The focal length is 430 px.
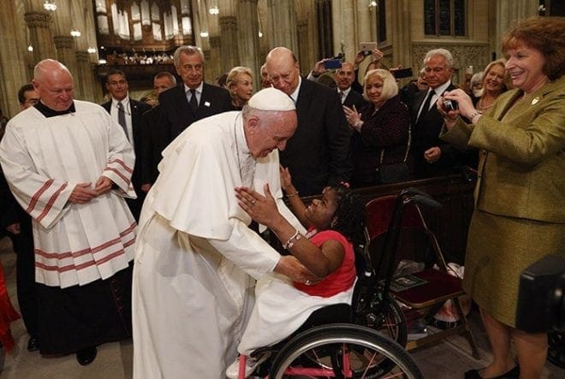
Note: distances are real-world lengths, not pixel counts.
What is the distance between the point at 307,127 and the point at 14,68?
10429mm

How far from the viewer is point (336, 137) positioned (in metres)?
3.21

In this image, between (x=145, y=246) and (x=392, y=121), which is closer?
(x=145, y=246)

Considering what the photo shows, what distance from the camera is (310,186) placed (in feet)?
10.7

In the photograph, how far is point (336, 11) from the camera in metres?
10.9

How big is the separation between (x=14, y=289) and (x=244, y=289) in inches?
134

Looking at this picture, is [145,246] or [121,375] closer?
[145,246]

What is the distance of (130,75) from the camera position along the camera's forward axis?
26625 mm

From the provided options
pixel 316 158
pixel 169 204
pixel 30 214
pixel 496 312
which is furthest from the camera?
pixel 316 158

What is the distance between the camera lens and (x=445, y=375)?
8.20ft

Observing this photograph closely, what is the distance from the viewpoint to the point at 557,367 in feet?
8.21

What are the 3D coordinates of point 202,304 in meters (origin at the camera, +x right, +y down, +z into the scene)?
(-0.38, 0.55, 2.05)

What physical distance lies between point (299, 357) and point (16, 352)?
2.37 metres

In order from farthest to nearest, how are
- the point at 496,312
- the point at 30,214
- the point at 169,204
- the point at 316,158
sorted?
the point at 316,158 → the point at 30,214 → the point at 496,312 → the point at 169,204

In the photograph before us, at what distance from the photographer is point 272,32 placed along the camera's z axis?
42.5 feet

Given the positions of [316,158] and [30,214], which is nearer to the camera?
[30,214]

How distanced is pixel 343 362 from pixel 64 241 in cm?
198

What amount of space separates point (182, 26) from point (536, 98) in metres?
32.4

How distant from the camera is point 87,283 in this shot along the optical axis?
2.92 m

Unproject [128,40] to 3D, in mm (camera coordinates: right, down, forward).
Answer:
(-10750, -10421, 30141)

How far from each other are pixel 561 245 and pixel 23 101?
436cm

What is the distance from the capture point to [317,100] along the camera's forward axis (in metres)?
3.19

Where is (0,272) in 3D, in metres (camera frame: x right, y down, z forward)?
(-1.92, 0.56, 2.93)
